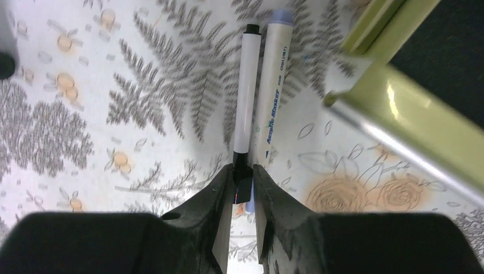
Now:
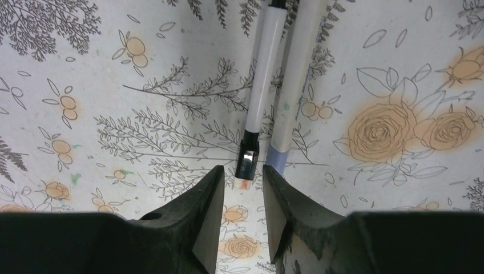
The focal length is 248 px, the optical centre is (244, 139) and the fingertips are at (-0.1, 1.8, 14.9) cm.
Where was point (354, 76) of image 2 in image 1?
[298, 160]
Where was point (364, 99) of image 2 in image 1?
[312, 177]
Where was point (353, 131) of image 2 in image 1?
[311, 204]
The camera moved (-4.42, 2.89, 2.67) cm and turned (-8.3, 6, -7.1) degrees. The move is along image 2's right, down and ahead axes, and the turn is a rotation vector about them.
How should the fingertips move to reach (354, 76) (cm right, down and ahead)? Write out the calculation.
In image 1: (298, 160)
Lens distortion: small
Without the rotation = (298, 160) rotated by (8.3, -6, 7.1) degrees = (270, 129)
Shift in x = 270 - 354 = -84 px
Pixels from centre = 270 - 244 = 26 px
Depth = (focal length × move right - pixels from centre × move ahead) / shift = (248 × (-4.42) - 26 × 2.67) / (-84) = (-1096.16 - 69.42) / (-84) = -1165.58 / (-84) = 13.9 cm
Right of the camera = (x - centre x) × depth / focal length = (354 - 244) × 13.9 / 248 = 6.2 cm
Down from the camera = (y - centre y) × depth / focal length = (76 - 139) × 13.9 / 248 = -3.5 cm
Offset = (right, down, depth) - fingertips = (6.2, -3.5, 13.9) - (-0.1, 1.8, 14.9) = (6.3, -5.3, -1.0) cm
Would closing now pinch that exact spot? no
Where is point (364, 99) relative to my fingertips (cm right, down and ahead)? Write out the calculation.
In image 1: (312, 177)
Lens distortion: small
Without the rotation = (312, 177) rotated by (8.3, -6, 7.1) degrees = (281, 147)
Shift in x = 281 - 364 = -83 px
Pixels from centre = 281 - 244 = 37 px
Depth = (focal length × move right - pixels from centre × move ahead) / shift = (248 × (-4.42) - 37 × 2.67) / (-83) = (-1096.16 - 98.79) / (-83) = -1194.95 / (-83) = 14.4 cm
Right of the camera = (x - centre x) × depth / focal length = (364 - 244) × 14.4 / 248 = 7.0 cm
Down from the camera = (y - centre y) × depth / focal length = (99 - 139) × 14.4 / 248 = -2.3 cm
Offset = (right, down, depth) - fingertips = (7.0, -2.3, 14.4) - (-0.1, 1.8, 14.9) = (7.1, -4.1, -0.5) cm
Would closing now pinch that exact spot? no
